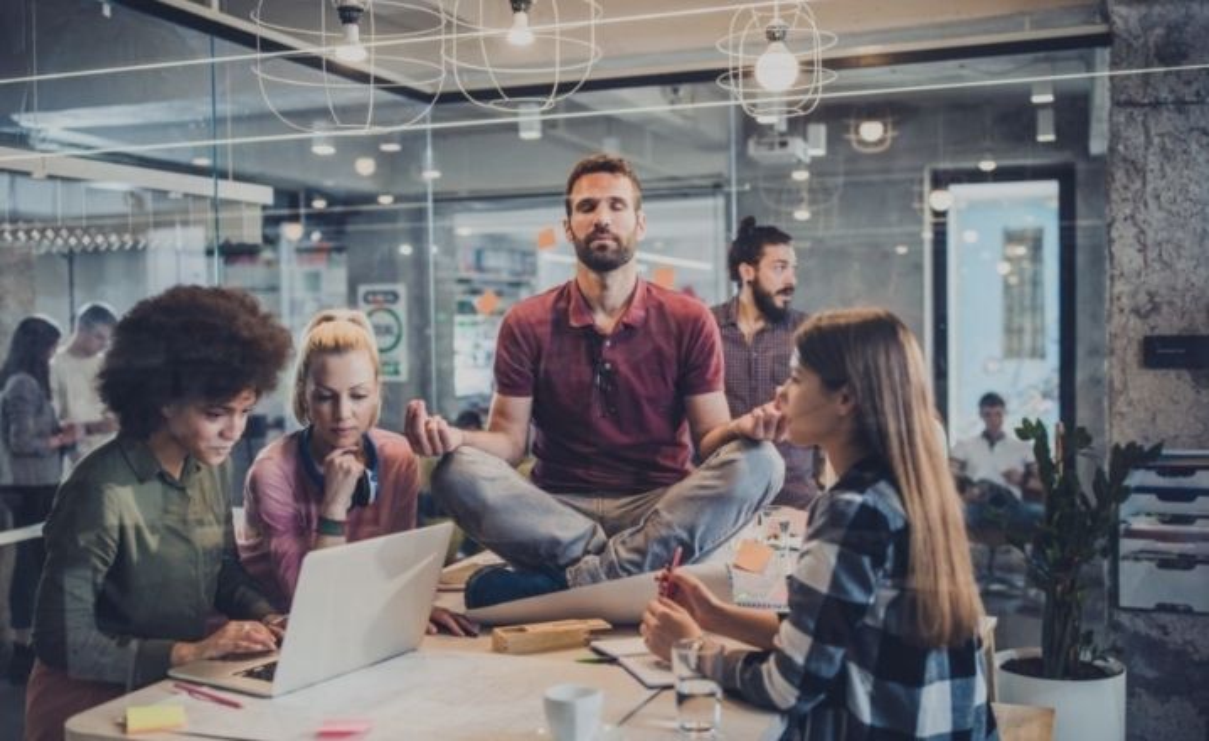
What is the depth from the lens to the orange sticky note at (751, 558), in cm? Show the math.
Edge pixels: (734, 555), (773, 554)
Real size parallel to the image plane ≈ 7.6 cm
Size in pixels = √((773 − 734)² + (555 − 554)²) = 39 px
Focal length ≈ 1210 px
Depth = focal length × real size ÷ size in pixels = 1210 × 7.6 ÷ 39 = 235.8 cm
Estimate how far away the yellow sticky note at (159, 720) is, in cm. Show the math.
Edge pixels: (123, 721), (186, 716)
Real size parallel to the image plane ≈ 8.4 cm
Size in pixels = √((186 − 123)² + (721 − 716)²) = 63 px
Depth = focal length × real size ÷ size in pixels = 1210 × 8.4 ÷ 63 = 161.3 cm
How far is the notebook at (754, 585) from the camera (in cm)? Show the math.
Edge pixels: (730, 585), (787, 591)
Real size parallel to the image plane ≈ 10.8 cm
Size in pixels = √((787 − 730)² + (591 − 585)²) = 57 px
Depth = focal length × real size ÷ size in pixels = 1210 × 10.8 ÷ 57 = 229.3 cm
